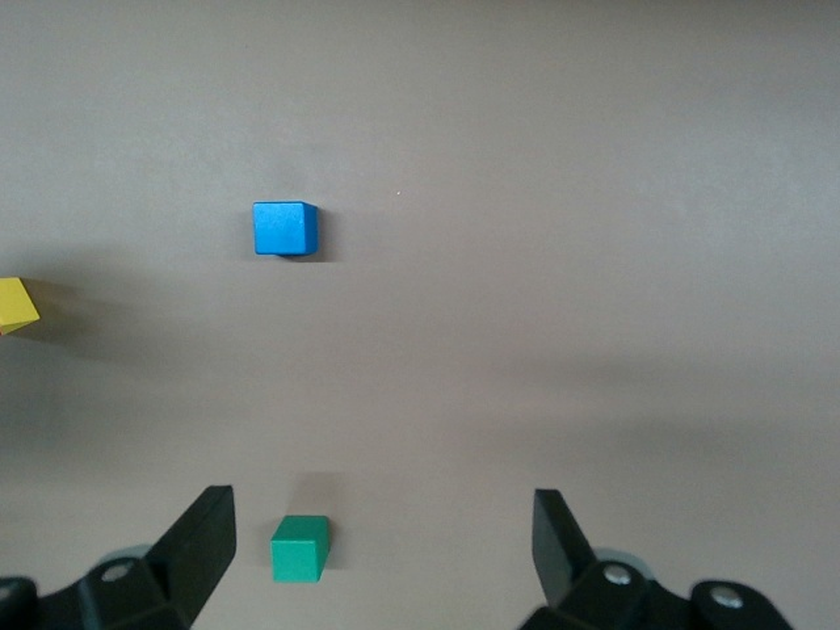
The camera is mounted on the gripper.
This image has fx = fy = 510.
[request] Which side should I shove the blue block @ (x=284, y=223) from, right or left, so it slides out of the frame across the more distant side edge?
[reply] left
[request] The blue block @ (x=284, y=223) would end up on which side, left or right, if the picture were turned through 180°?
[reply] right
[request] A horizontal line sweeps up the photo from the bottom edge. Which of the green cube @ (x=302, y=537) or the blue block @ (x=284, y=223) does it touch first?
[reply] the green cube
